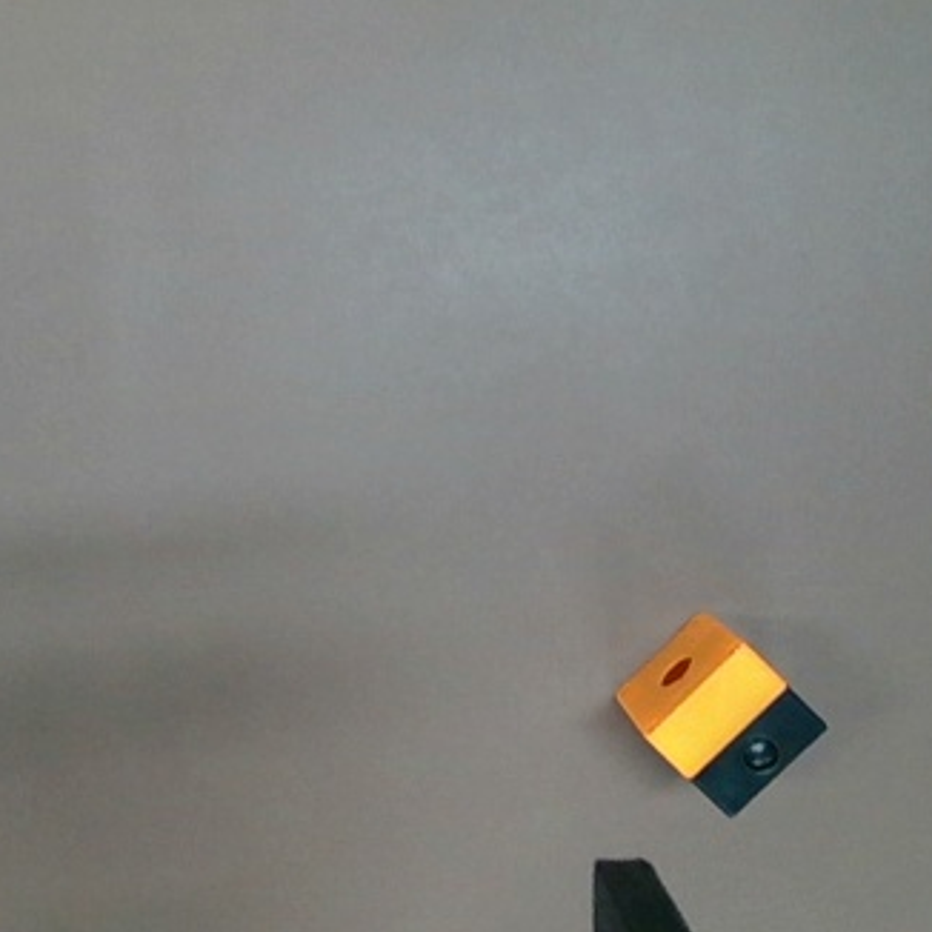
The orange-yellow button is roughly 7.0 cm across.
